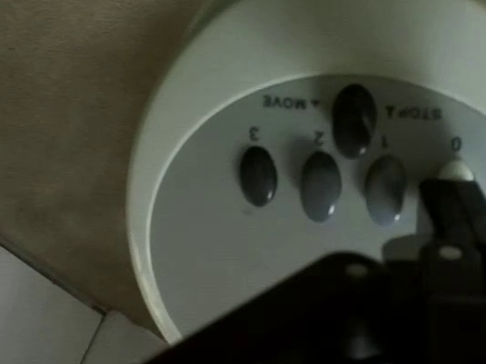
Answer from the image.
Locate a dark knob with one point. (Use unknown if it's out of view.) 354,122
